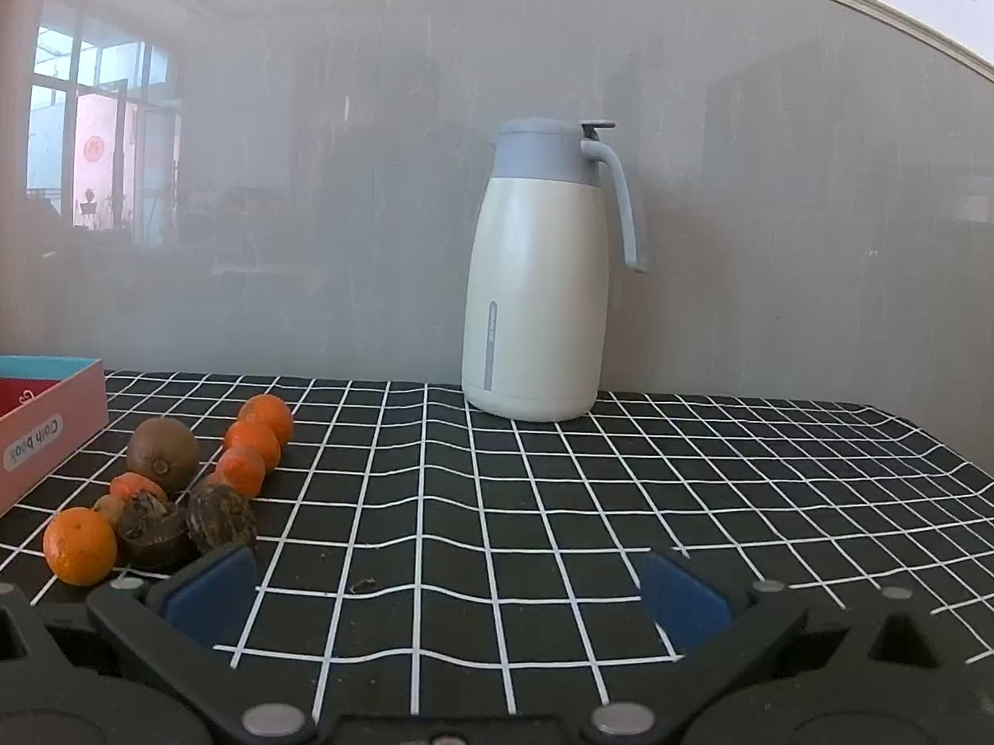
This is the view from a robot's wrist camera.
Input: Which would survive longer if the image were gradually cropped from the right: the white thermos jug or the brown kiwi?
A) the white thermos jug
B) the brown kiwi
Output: B) the brown kiwi
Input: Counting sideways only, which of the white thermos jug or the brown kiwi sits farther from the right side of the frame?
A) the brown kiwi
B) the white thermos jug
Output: A) the brown kiwi
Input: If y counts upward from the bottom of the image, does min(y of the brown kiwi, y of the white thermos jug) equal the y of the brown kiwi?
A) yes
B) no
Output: A) yes
